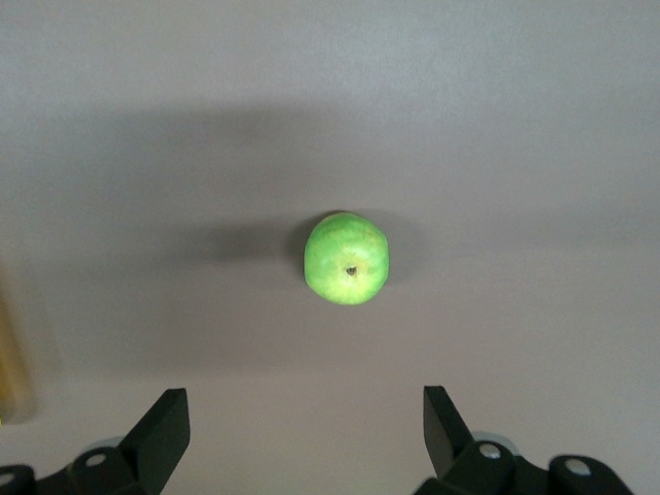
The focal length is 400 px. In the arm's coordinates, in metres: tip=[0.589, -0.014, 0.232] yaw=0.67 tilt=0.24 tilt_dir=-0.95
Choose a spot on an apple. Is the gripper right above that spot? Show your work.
Apple: pixel (347, 253)
Where the gripper would land: (319, 244)
Error right in the image ≈ 0.023 m
Error up in the image ≈ -0.005 m
Image right, in the arm's axes = (cos(yaw), sin(yaw)) = (cos(0.67), sin(0.67)) = (0.784, 0.621)
Image up, in the arm's axes = (-sin(yaw), cos(yaw)) = (-0.621, 0.784)
Move = error right * image right + error up * image up = 0.023 * (0.784, 0.621) + (-0.005) * (-0.621, 0.784) = (0.021, 0.010) m
New position = tip + move = (0.589, -0.014) + (0.021, 0.010) = (0.610, -0.004) m
Distance to move = sqrt(0.021^2 + 0.010^2) = 0.023 m
Lined up (within 0.02 m)? 0.023 >= 0.02, so no
